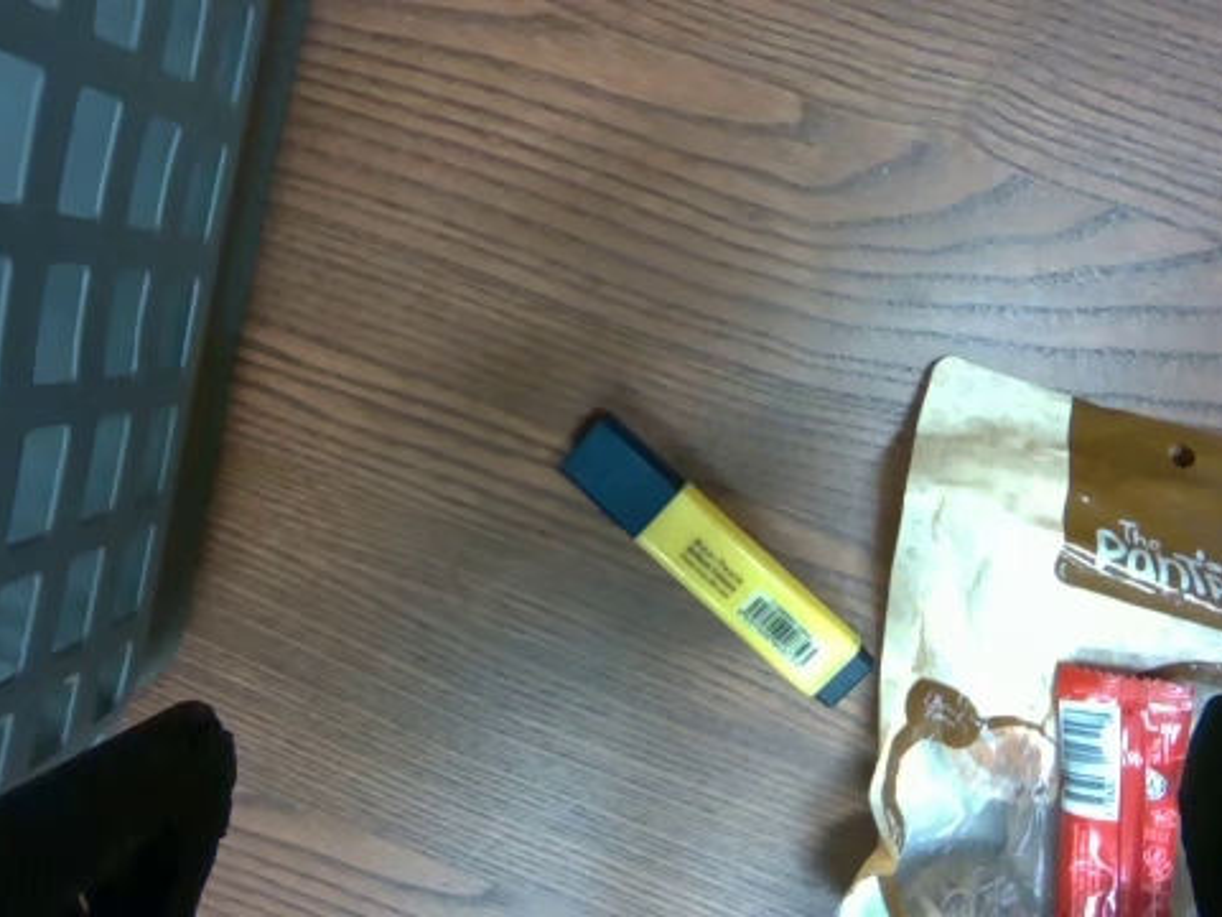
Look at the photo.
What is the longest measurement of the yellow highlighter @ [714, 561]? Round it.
0.12 m
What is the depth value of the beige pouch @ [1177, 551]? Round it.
0.23 m
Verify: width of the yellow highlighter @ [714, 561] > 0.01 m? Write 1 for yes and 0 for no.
1
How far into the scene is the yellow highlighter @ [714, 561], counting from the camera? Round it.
0.25 m
